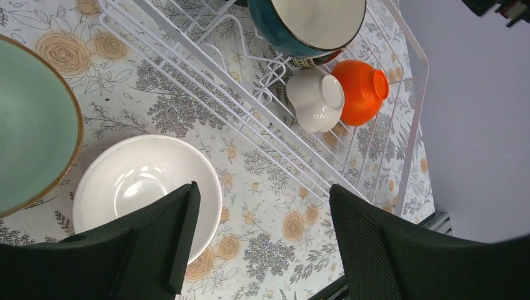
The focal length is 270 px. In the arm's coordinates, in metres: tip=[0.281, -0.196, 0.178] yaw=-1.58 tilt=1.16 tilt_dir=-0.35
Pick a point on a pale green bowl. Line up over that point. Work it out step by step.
Pale green bowl: pixel (31, 125)
Going straight down, the gripper lands at: (164, 191)
Error right in the image ≈ -0.110 m
Error up in the image ≈ 0.046 m
Image right, in the arm's axes = (cos(yaw), sin(yaw)) = (cos(-1.58), sin(-1.58)) = (-0.009, -1.000)
Image up, in the arm's axes = (-sin(yaw), cos(yaw)) = (1.000, -0.009)
Move = error right · image right + error up · image up = -0.110 · (-0.009, -1.000) + 0.046 · (1.000, -0.009) = (0.047, 0.110) m
New position = tip + move = (0.281, -0.196) + (0.047, 0.110) = (0.328, -0.086) m
Length of the move = √(0.047² + 0.110²) = 0.120 m
Lined up before moving (within 0.02 m)? 0.120 ≥ 0.02, so no
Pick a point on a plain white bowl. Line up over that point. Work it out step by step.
Plain white bowl: pixel (147, 187)
Going straight down, the gripper lands at: (164, 191)
Error right in the image ≈ -0.018 m
Error up in the image ≈ 0.004 m
Image right, in the arm's axes = (cos(yaw), sin(yaw)) = (cos(-1.58), sin(-1.58)) = (-0.009, -1.000)
Image up, in the arm's axes = (-sin(yaw), cos(yaw)) = (1.000, -0.009)
Move = error right · image right + error up · image up = -0.018 · (-0.009, -1.000) + 0.004 · (1.000, -0.009) = (0.004, 0.018) m
New position = tip + move = (0.281, -0.196) + (0.004, 0.018) = (0.285, -0.178) m
Length of the move = √(0.004² + 0.018²) = 0.018 m
Lined up before moving (within 0.02 m)? 0.018 < 0.02, so yes
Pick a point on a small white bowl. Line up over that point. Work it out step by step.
Small white bowl: pixel (317, 99)
Going straight down, the gripper lands at: (164, 191)
Error right in the image ≈ 0.167 m
Error up in the image ≈ 0.123 m
Image right, in the arm's axes = (cos(yaw), sin(yaw)) = (cos(-1.58), sin(-1.58)) = (-0.009, -1.000)
Image up, in the arm's axes = (-sin(yaw), cos(yaw)) = (1.000, -0.009)
Move = error right · image right + error up · image up = 0.167 · (-0.009, -1.000) + 0.123 · (1.000, -0.009) = (0.121, -0.168) m
New position = tip + move = (0.281, -0.196) + (0.121, -0.168) = (0.402, -0.364) m
Length of the move = √(0.121² + (-0.168)²) = 0.207 m
Lined up before moving (within 0.02 m)? 0.207 ≥ 0.02, so no
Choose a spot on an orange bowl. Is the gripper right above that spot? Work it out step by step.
Orange bowl: pixel (361, 90)
Going straight down, the gripper lands at: (164, 191)
Error right in the image ≈ 0.260 m
Error up in the image ≈ 0.156 m
Image right, in the arm's axes = (cos(yaw), sin(yaw)) = (cos(-1.58), sin(-1.58)) = (-0.009, -1.000)
Image up, in the arm's axes = (-sin(yaw), cos(yaw)) = (1.000, -0.009)
Move = error right · image right + error up · image up = 0.260 · (-0.009, -1.000) + 0.156 · (1.000, -0.009) = (0.154, -0.261) m
New position = tip + move = (0.281, -0.196) + (0.154, -0.261) = (0.435, -0.457) m
Length of the move = √(0.154² + (-0.261)²) = 0.303 m
Lined up (within 0.02 m)? 0.303 ≥ 0.02, so no
